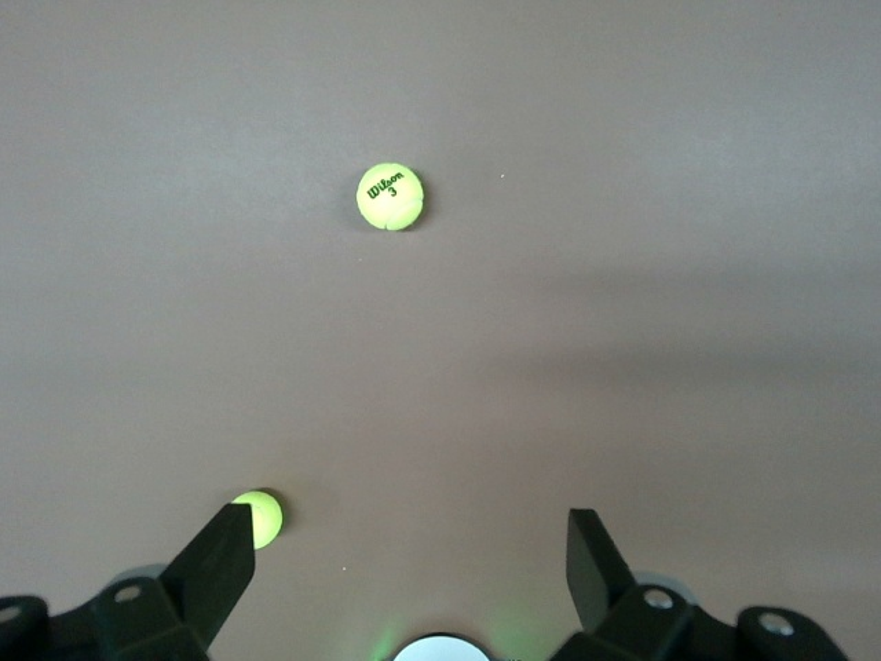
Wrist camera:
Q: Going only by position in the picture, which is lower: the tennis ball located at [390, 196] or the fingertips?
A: The fingertips are lower in the picture.
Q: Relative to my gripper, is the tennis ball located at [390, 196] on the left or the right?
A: I'd say left.
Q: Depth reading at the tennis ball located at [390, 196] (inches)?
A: Close to 20.9 inches.
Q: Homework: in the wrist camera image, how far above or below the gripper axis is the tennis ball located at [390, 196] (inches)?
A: Jog 6.6 inches up.
